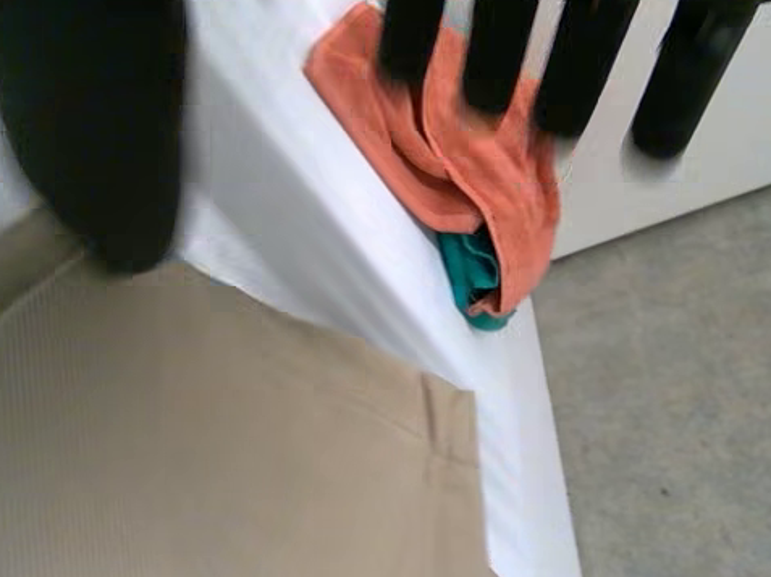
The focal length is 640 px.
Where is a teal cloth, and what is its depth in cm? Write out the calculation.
Pixel: (466, 270)
Edge pixels: (451, 287), (499, 272)
Apparent size = √((499 − 451)² + (287 − 272)²) = 50 px
Actual size ≈ 4.1 cm
Depth = focal length × actual size / apparent size = 640 × 4.1 / 50 = 52.5 cm
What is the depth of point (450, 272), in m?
0.526
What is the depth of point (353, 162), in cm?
42.8
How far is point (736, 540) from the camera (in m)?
0.589
